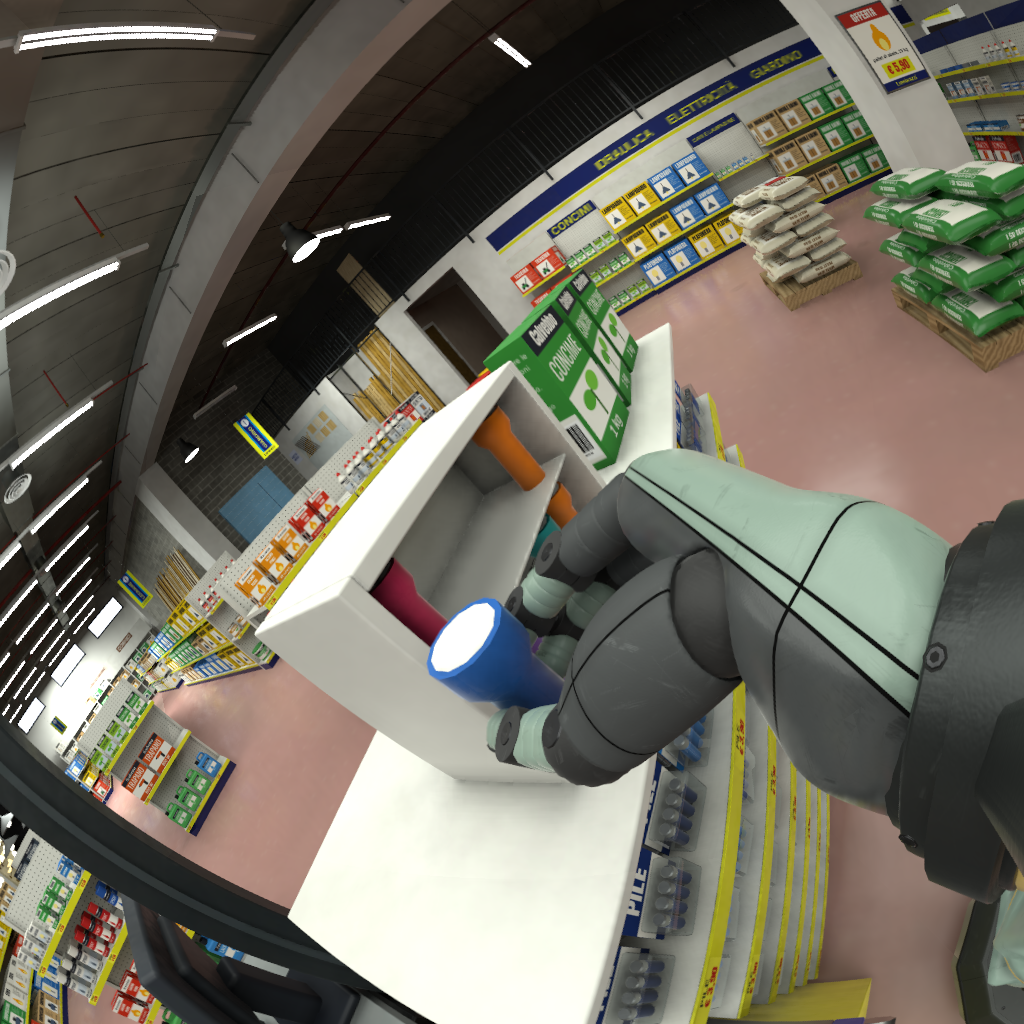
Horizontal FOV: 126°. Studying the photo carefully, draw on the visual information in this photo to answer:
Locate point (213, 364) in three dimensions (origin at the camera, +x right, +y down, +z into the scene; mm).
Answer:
(-8159, -4032, 10528)

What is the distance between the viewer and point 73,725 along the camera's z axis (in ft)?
40.784

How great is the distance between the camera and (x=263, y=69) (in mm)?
2787

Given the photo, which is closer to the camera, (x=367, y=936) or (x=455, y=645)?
(x=455, y=645)

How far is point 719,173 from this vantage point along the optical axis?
5688mm

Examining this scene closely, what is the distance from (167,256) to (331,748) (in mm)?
6566

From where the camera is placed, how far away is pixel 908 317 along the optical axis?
212.2 cm

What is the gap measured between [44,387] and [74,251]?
2601mm

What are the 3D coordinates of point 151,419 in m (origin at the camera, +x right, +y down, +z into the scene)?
(-7.360, -1.888, 7.427)

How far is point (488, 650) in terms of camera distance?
0.161 meters

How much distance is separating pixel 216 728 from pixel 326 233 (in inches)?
311.62

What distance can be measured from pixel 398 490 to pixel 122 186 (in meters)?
6.090

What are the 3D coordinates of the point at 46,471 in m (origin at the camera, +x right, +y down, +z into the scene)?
(-9.112, -0.793, 5.868)

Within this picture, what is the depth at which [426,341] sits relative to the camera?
30.712ft

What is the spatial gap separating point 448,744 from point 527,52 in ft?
36.481

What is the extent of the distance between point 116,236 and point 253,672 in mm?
6492

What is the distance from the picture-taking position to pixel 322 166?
241.84 inches

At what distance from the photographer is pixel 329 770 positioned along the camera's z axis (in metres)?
2.795

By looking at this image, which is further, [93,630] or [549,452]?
[93,630]

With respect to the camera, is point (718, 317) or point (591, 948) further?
point (718, 317)

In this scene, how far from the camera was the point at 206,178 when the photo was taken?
3842 millimetres

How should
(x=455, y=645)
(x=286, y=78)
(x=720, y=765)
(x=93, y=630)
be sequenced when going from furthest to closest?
(x=93, y=630) > (x=286, y=78) > (x=720, y=765) > (x=455, y=645)

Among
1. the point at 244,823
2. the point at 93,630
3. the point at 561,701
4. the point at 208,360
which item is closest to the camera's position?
the point at 561,701
